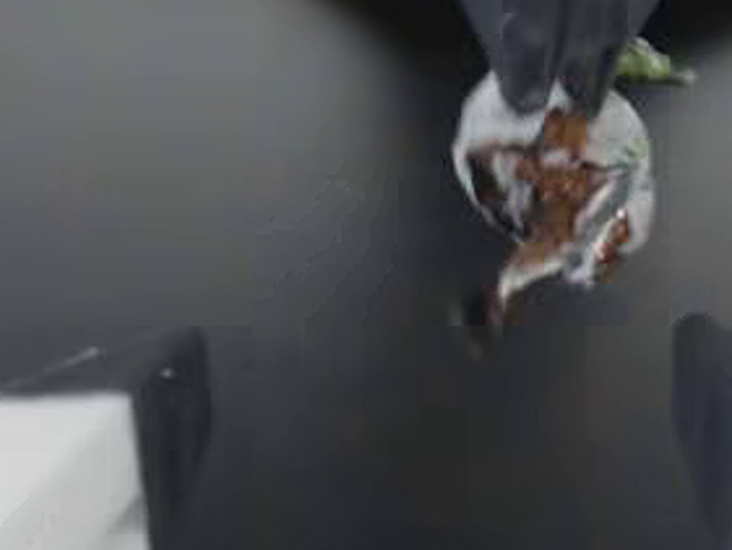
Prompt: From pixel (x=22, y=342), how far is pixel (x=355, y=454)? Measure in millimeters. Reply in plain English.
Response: 97mm

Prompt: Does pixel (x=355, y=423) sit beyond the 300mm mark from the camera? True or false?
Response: true

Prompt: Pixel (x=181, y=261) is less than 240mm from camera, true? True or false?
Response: false

